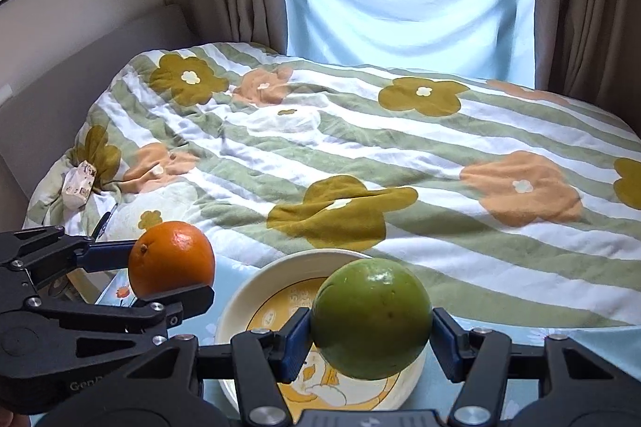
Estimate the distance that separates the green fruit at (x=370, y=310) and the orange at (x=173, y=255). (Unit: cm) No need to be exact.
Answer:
13
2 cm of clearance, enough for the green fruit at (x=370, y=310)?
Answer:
no
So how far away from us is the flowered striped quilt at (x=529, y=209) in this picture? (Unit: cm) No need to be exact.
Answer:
67
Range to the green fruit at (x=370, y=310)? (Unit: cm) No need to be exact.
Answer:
11
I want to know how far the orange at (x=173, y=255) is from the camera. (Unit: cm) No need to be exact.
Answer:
17
